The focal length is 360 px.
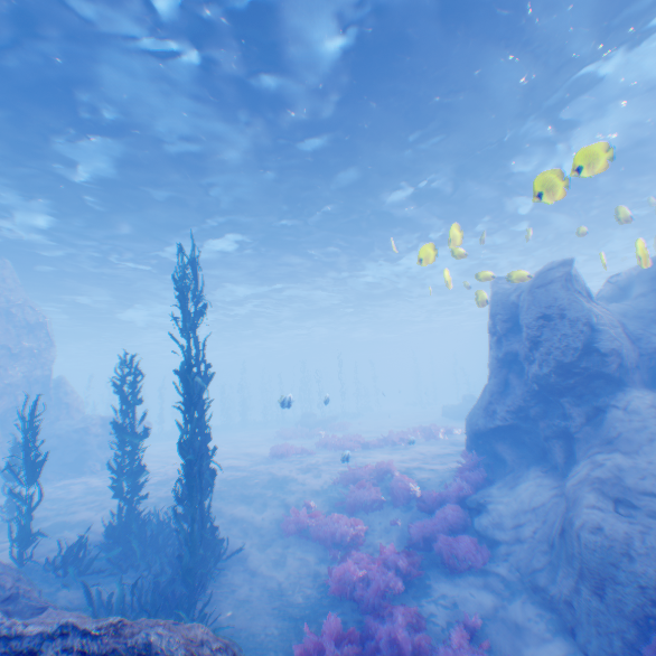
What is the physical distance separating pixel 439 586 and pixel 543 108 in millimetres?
15716

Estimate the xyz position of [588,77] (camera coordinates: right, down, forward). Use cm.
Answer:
(854, -824, 1211)

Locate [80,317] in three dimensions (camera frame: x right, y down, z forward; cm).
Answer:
(-2459, -105, 3464)

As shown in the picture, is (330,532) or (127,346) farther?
(127,346)

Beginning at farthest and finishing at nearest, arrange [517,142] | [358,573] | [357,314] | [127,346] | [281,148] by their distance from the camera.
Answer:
1. [127,346]
2. [357,314]
3. [517,142]
4. [281,148]
5. [358,573]

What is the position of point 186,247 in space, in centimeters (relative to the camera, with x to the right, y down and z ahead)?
(-870, -490, 2164)

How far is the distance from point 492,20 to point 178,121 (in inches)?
385

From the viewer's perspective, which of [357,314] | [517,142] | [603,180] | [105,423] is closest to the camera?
[517,142]

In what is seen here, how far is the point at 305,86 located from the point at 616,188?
1839cm

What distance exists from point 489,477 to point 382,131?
12604 mm

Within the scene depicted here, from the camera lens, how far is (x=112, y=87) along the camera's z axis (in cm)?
1044

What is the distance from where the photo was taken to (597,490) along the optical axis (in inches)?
290

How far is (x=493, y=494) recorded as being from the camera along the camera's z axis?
10405 millimetres

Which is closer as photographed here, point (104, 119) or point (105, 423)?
point (104, 119)

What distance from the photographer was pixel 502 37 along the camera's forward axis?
10.3 meters

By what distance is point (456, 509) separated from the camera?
1053cm

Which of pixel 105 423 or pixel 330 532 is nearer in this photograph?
pixel 330 532

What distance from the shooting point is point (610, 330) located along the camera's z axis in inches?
367

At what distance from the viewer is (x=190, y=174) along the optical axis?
14759mm

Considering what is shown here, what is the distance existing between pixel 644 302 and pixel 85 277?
29.9 metres

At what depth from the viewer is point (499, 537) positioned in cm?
914

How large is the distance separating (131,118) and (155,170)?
281cm

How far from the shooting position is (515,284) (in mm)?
12060
